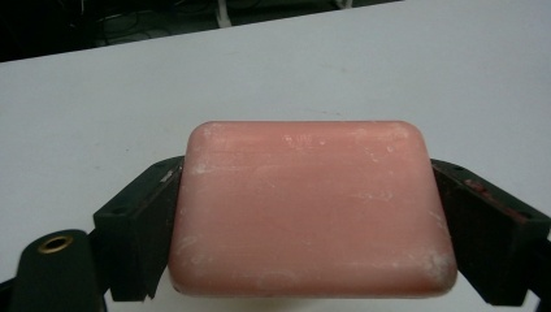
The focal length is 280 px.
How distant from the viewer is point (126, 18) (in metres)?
1.41

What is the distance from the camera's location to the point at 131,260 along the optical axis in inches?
2.55

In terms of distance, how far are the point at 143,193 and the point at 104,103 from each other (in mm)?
254

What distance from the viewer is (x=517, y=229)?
0.201ft

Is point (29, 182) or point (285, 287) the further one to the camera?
point (29, 182)

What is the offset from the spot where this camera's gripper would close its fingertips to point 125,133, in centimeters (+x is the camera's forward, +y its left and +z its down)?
(14.3, 14.7, -2.8)

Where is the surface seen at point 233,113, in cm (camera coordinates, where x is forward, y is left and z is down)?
(27.3, 4.1, -4.1)

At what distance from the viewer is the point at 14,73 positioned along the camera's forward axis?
0.984 feet

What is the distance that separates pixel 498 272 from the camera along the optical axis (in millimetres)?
66

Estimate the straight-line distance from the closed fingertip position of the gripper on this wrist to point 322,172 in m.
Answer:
0.04

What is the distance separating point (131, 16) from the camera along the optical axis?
1425 mm

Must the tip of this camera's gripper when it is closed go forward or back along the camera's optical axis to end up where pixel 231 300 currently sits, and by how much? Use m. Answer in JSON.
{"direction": "forward", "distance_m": 0.066}

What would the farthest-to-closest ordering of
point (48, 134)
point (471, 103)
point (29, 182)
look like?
point (471, 103) > point (48, 134) > point (29, 182)

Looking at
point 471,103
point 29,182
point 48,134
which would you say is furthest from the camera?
point 471,103

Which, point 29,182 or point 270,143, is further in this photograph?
point 29,182

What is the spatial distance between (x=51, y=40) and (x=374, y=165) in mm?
1603

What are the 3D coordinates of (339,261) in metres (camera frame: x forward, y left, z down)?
(0.068, -0.015, 0.025)

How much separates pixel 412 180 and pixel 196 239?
5.9 centimetres

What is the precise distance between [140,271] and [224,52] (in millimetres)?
304

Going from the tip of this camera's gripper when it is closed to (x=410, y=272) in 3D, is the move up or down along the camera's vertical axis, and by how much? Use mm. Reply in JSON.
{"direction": "down", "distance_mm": 20}

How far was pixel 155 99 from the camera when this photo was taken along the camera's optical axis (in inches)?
11.10

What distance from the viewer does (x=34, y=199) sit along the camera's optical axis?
0.22m

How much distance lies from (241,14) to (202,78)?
1.36 m

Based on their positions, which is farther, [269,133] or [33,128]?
[33,128]

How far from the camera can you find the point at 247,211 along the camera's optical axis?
7.3cm

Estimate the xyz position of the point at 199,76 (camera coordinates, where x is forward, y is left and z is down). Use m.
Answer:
(0.304, 0.082, -0.087)

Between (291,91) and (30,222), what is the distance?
24.5 cm
